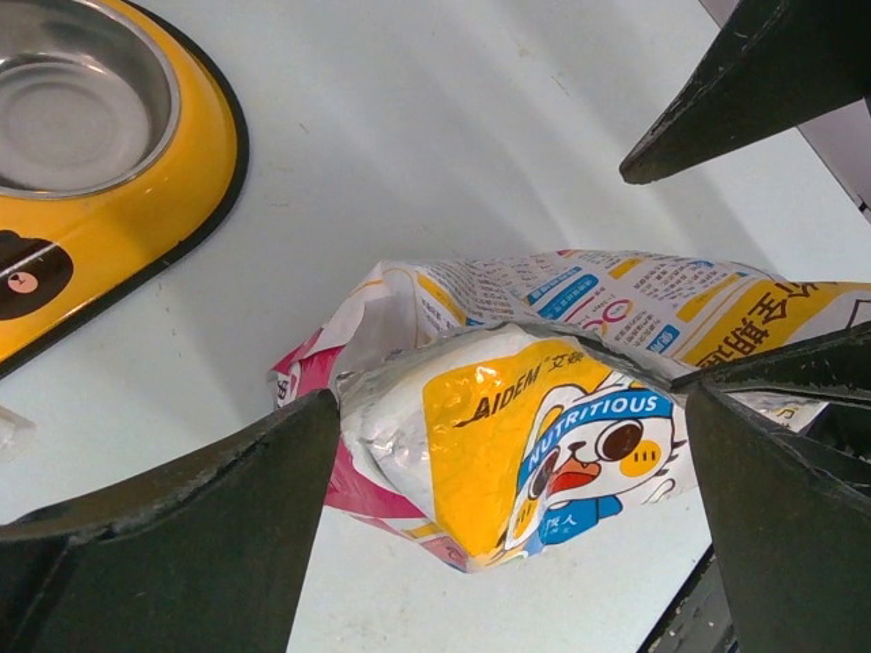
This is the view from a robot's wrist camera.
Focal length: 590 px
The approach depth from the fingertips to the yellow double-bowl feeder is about 25.3 centimeters.
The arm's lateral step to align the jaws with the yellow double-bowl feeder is 27.4 centimeters left.
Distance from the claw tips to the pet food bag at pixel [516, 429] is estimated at 6.9 centimeters.
